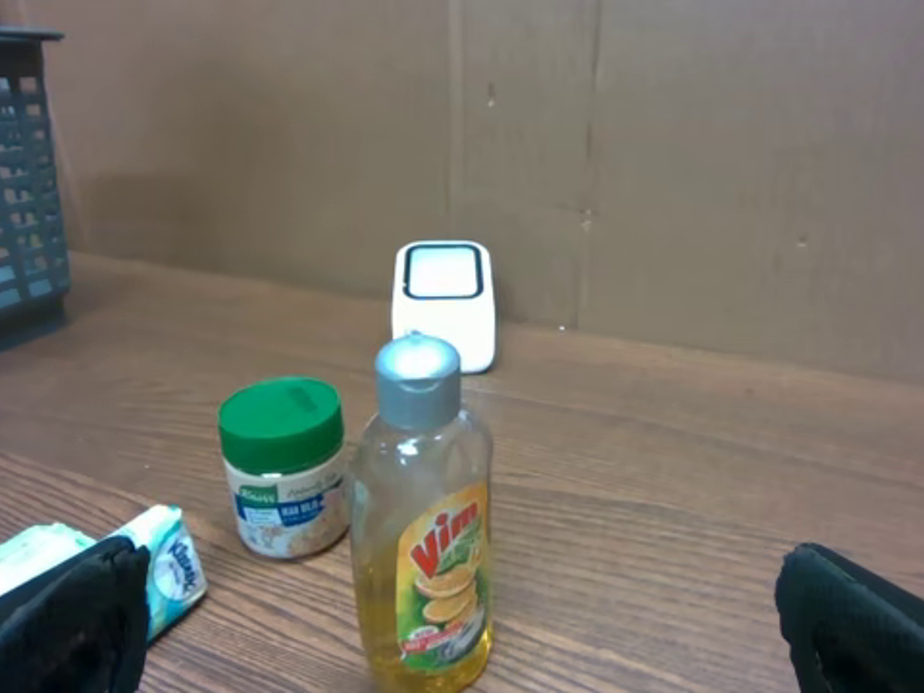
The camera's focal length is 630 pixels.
- Tell me the sideways offset of the bottle relative to the end effector. I need it in mm. No need to be exact. Spell it out.
- Left: twenty-three millimetres.
- Distance the end effector must still advance to draw level with the bottle? I need it in mm. No need to be exact. Spell it out.
- One hundred sixteen millimetres.
